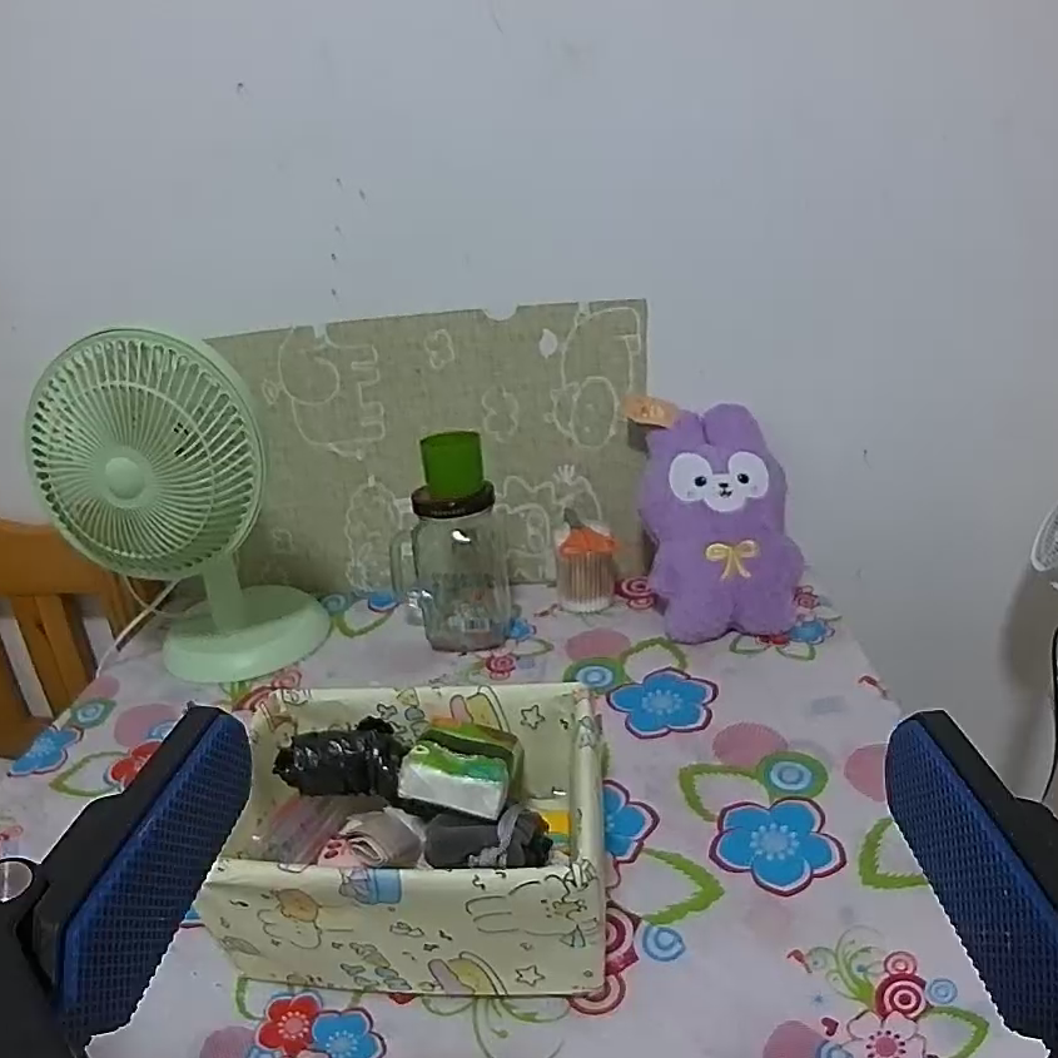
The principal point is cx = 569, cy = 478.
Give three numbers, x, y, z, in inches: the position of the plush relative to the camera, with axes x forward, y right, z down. (26.3, 5.1, -0.1)
